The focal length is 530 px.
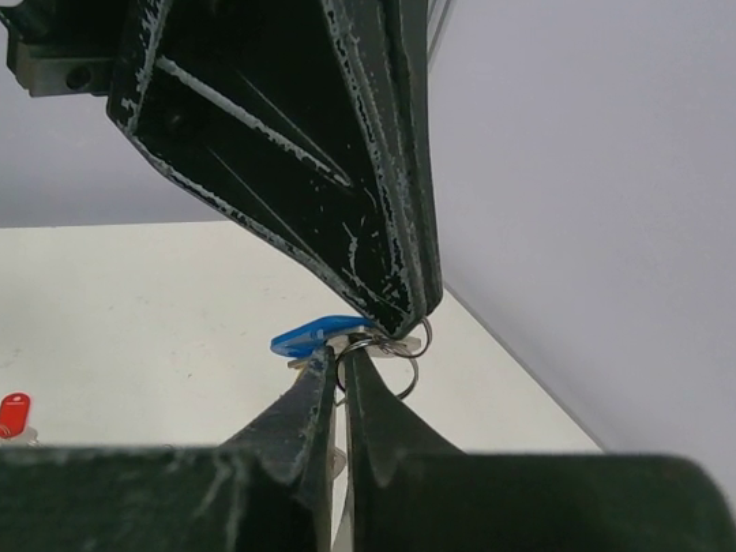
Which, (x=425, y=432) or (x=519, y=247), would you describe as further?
(x=519, y=247)

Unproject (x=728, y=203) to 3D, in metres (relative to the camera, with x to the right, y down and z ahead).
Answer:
(0.364, -0.073, 0.549)

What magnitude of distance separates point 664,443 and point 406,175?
2.095 ft

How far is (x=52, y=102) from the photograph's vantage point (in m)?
0.635

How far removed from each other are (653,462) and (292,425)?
2.49 inches

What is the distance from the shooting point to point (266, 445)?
7.9 cm

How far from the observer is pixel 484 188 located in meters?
0.798

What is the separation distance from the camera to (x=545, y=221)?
71.9 cm

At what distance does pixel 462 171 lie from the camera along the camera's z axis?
83.0 cm

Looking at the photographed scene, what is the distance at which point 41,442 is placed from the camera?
429 mm

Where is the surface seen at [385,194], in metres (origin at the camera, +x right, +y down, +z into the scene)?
(0.003, -0.017, 0.110)

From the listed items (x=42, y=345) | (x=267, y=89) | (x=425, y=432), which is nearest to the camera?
(x=425, y=432)

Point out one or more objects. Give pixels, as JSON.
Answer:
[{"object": "keyring", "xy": [389, 356]}, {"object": "blue tag", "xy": [312, 331]}]

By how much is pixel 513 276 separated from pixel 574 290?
0.319 feet

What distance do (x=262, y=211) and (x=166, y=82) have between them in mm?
35

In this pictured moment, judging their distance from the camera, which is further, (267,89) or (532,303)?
(532,303)

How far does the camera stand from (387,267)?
118 mm

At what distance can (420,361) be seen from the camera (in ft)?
2.220
